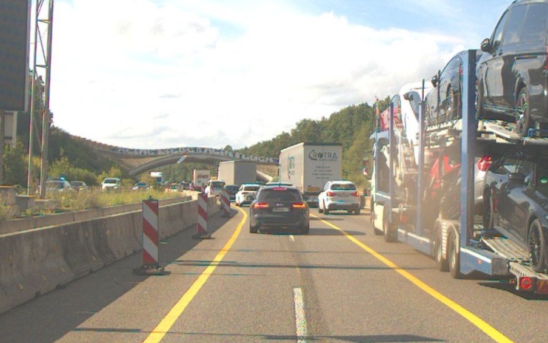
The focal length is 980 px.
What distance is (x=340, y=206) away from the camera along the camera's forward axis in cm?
4947

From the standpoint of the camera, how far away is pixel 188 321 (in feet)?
35.8

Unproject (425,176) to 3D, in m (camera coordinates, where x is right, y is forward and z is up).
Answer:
(3.06, 19.67, -0.10)

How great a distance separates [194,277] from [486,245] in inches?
186

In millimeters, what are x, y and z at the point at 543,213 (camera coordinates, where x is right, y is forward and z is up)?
(3373, 12132, -498)

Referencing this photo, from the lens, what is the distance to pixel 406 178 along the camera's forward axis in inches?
936

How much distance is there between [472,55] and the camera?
14.7 metres

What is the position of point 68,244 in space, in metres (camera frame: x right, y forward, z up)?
(-3.19, 15.33, -1.08)

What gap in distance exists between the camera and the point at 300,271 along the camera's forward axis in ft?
56.1

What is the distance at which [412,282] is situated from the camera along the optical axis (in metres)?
15.4

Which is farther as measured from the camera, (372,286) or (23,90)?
(23,90)

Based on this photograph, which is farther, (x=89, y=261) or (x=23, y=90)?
(x=23, y=90)

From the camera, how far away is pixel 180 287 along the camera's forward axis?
47.4 ft

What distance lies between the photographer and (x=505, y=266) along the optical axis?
12.9 m

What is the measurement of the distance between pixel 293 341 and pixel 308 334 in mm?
427

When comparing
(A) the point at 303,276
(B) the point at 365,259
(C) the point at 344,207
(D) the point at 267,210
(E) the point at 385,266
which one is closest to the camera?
(A) the point at 303,276

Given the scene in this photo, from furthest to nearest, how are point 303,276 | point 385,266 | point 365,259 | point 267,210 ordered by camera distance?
point 267,210, point 365,259, point 385,266, point 303,276

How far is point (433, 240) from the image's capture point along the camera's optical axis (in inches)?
734

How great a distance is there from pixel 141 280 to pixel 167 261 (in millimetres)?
3613

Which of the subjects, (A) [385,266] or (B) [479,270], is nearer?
(B) [479,270]

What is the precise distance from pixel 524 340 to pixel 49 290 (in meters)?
6.68

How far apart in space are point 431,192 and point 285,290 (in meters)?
6.93

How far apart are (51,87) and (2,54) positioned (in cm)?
418
